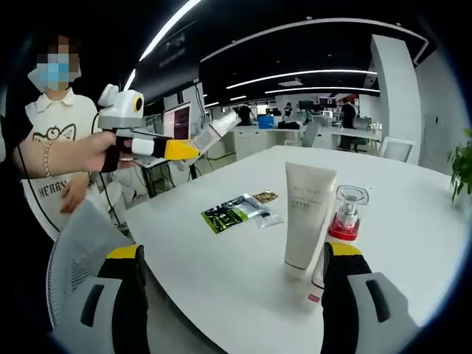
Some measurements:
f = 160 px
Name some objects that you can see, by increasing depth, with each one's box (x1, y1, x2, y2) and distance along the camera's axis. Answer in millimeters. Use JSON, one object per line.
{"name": "red glass perfume bottle", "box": [327, 185, 369, 242], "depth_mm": 131}
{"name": "white squeeze tube", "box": [285, 162, 336, 279], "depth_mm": 157}
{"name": "small clear plastic packet", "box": [254, 209, 283, 228], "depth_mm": 379}
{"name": "green black packet", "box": [201, 194, 266, 234], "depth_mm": 406}
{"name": "small brown packet", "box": [254, 190, 278, 204], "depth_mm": 485}
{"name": "computer monitor", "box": [131, 23, 201, 105], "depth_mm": 567}
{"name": "computer monitor", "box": [162, 103, 191, 140], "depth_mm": 799}
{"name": "white mesh chair", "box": [285, 122, 321, 148], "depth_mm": 1942}
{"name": "computer monitor", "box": [319, 97, 337, 108], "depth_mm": 4029}
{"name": "computer monitor", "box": [299, 100, 316, 110], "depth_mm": 4622}

